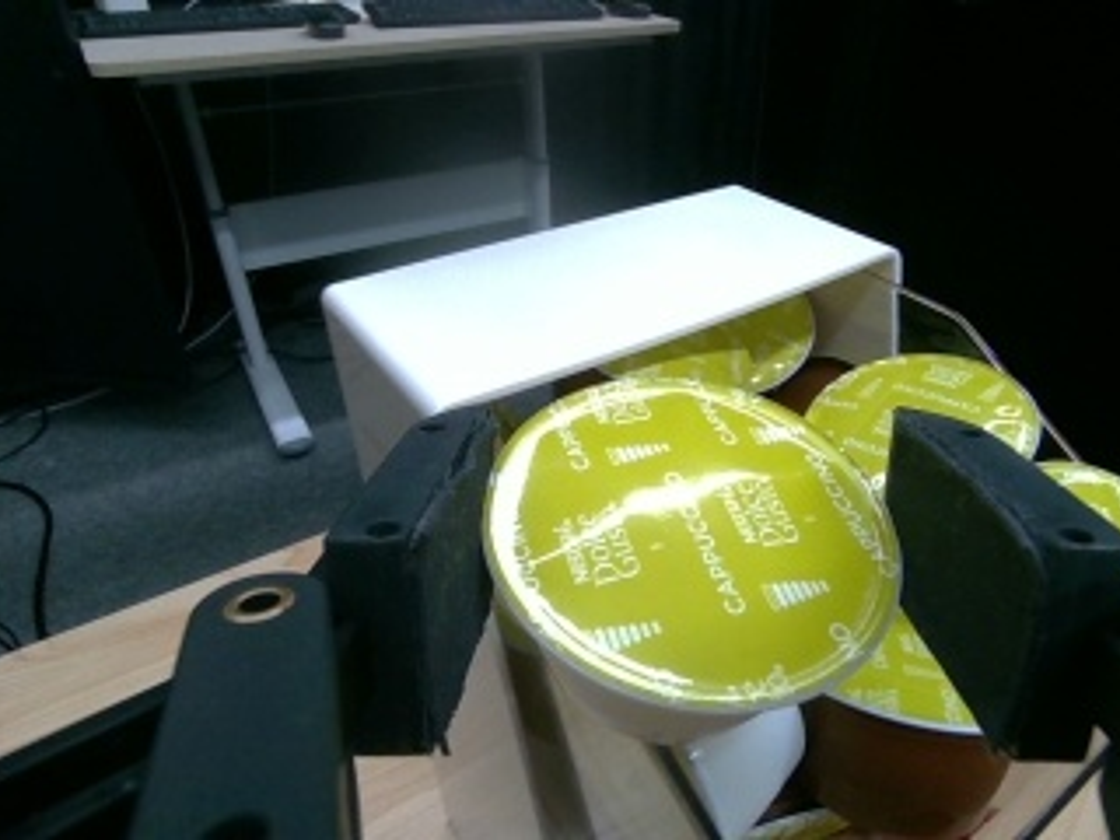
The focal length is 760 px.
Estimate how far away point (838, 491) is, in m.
0.09
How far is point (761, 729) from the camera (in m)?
0.13
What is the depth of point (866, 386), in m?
0.19
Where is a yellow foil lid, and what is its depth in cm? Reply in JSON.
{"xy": [691, 533], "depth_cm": 8.8}
